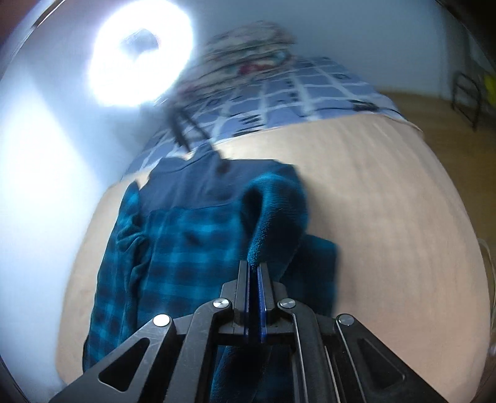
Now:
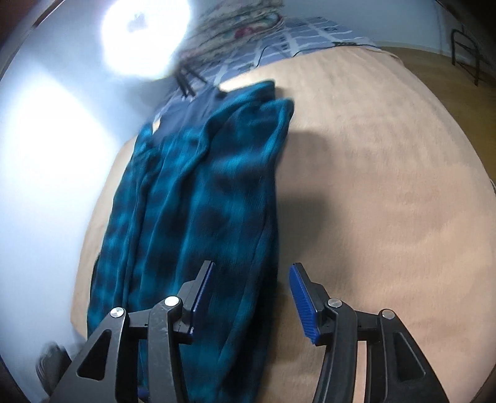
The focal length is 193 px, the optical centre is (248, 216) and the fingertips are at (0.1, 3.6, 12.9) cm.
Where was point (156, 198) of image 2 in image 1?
[148, 298]
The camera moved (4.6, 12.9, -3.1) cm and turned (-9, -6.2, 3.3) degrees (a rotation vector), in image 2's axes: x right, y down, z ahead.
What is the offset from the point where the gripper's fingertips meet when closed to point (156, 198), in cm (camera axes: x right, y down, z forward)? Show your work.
In image 1: (148, 298)
Lens distortion: too large to triangulate
Estimated depth ≈ 30.8 cm
Right of the camera ≈ -16.2 cm
Down from the camera ≈ -3.1 cm
Offset = (right, down, depth) − fingertips = (-16.2, -3.1, 30.8) − (0.1, 3.6, 12.9) = (-16.3, -6.7, 17.9) cm
Between the fingers? no
